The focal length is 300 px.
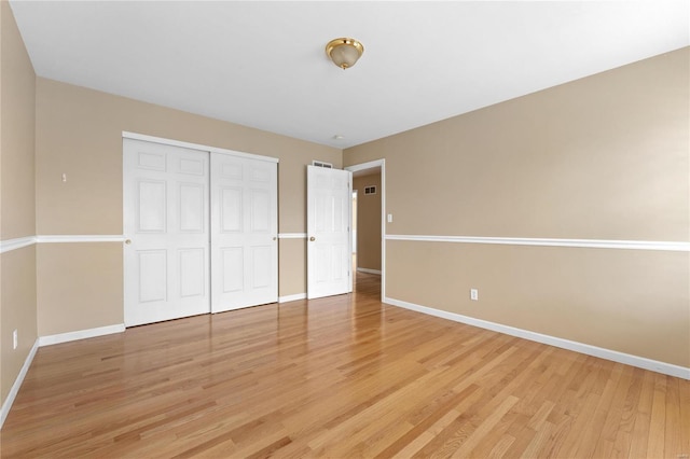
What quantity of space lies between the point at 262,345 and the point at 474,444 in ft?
6.29

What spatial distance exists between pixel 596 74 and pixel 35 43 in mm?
4571

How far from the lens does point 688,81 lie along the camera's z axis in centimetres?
221

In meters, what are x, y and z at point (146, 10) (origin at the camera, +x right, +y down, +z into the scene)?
(-1.26, -1.39, 1.87)

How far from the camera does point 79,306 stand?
9.44 ft

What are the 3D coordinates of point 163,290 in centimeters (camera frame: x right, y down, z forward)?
(-211, 71, 343)

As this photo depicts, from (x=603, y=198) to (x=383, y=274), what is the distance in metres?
2.69

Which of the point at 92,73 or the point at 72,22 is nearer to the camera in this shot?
the point at 72,22

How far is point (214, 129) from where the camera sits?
377 centimetres

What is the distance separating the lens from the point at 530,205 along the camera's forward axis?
9.75ft

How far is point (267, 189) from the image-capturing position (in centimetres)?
427

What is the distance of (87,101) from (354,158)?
337cm

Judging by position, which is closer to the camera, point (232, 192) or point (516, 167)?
point (516, 167)

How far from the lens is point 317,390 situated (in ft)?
6.61

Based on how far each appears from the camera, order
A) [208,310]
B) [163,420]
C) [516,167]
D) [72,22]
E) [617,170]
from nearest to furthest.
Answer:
[163,420], [72,22], [617,170], [516,167], [208,310]

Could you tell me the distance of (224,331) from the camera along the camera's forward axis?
3148 millimetres

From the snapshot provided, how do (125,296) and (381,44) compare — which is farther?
(125,296)

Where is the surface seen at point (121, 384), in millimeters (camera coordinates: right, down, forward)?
(-1579, 1092, 2082)

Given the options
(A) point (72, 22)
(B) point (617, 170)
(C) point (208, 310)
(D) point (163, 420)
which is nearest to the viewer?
(D) point (163, 420)

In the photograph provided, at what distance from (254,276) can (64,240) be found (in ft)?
6.62

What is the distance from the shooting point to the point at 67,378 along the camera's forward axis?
215 cm

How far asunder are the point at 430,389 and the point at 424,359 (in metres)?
0.48

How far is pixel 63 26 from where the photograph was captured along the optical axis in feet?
6.73
